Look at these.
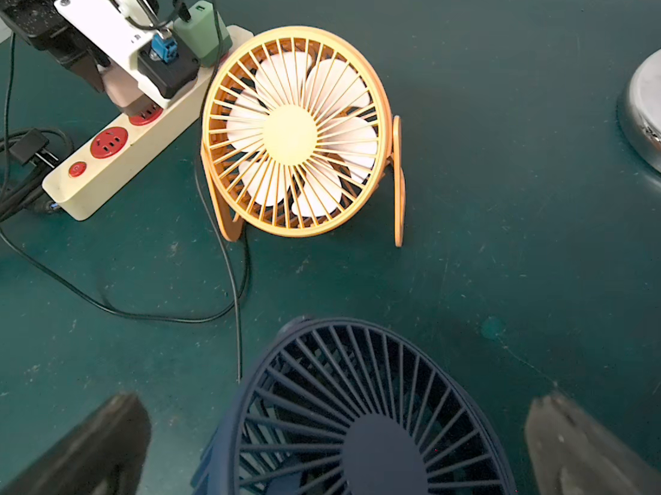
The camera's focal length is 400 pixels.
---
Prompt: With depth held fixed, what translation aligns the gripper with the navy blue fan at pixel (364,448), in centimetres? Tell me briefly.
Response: Approximately 1.4 cm right and 7.0 cm down.

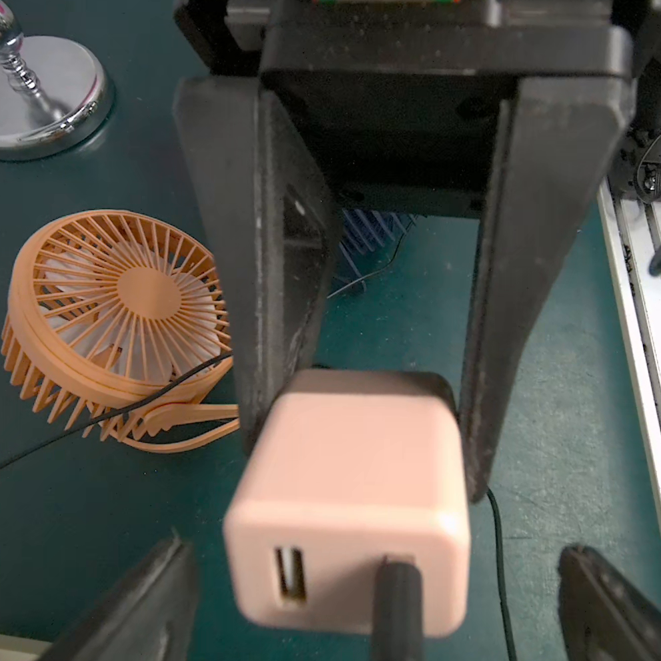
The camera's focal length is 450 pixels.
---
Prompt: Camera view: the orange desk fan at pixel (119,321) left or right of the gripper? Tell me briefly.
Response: Left.

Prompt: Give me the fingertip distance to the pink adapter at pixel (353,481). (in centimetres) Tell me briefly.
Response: approx 3.0 cm

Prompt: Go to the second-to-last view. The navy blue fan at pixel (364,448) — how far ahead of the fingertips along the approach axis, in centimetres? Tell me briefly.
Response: It's 3.9 cm.

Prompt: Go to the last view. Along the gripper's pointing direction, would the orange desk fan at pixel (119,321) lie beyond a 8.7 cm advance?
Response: yep

